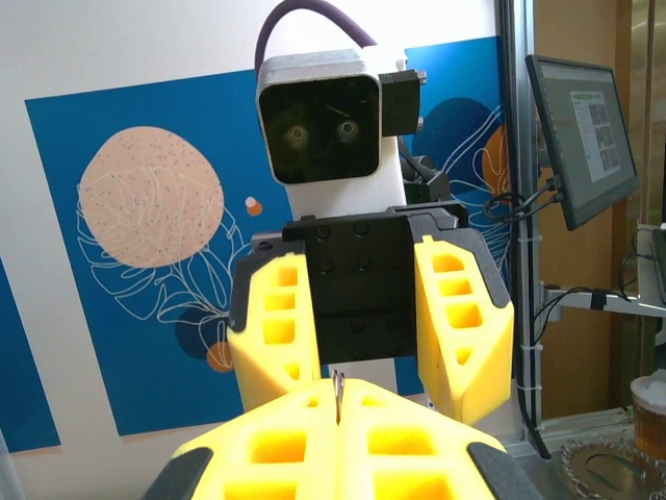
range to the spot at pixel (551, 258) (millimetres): 948
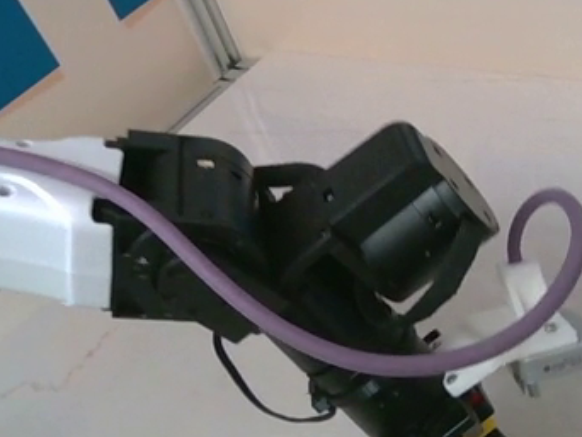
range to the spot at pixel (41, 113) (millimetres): 874
